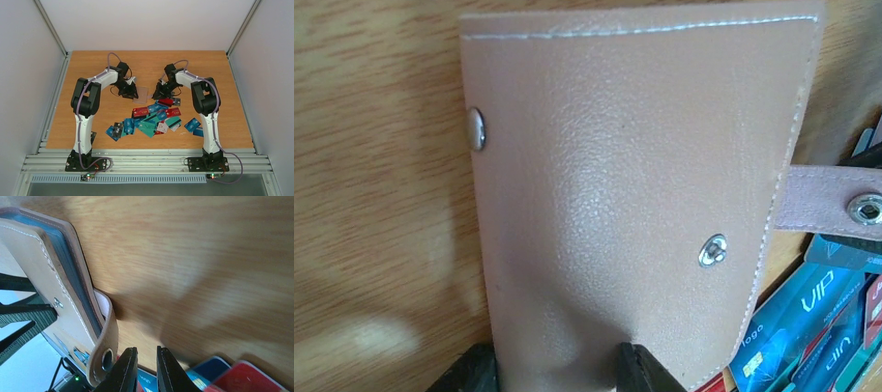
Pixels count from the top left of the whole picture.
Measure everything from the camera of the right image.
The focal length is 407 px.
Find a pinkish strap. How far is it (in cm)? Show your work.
Pixel: (819, 198)
Endpoints: (831, 234), (838, 166)
Size in pixels = √((838 − 831)² + (234 − 166)²) = 68 px
Actual size ≈ 2.0 cm
Depth = focal length × actual size ÷ size in pixels = 407 × 2.0 ÷ 68 = 12.0 cm
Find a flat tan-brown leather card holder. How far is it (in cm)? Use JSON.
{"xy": [631, 236], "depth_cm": 7.8}
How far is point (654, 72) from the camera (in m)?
0.065
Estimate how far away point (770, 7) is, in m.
0.074
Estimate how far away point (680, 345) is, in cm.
10.6
